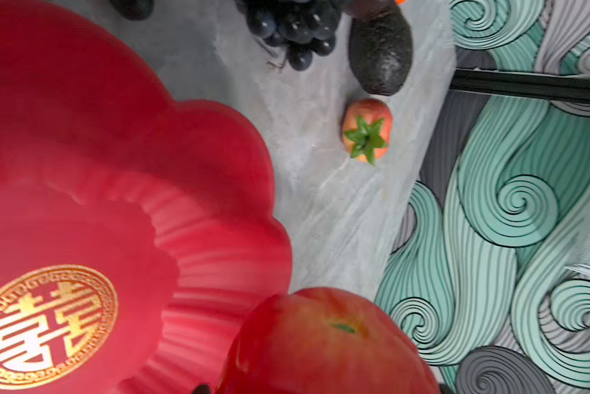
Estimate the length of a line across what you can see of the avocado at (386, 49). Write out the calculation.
True size ≈ 6.0 cm
Edge pixels: (348, 49), (412, 49)
Size in the image = 412 − 348 = 64 px
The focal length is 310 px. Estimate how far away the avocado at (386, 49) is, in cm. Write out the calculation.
Distance from the camera = focal length × true size ÷ size in the image = 310 × 6.0 ÷ 64 = 29.1 cm
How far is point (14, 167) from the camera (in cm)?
12.5
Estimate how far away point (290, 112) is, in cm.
26.2
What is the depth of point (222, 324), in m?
0.226
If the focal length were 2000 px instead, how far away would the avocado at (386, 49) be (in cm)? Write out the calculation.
Distance from the camera = focal length × true size ÷ size in the image = 2000 × 6.0 ÷ 64 = 187.5 cm
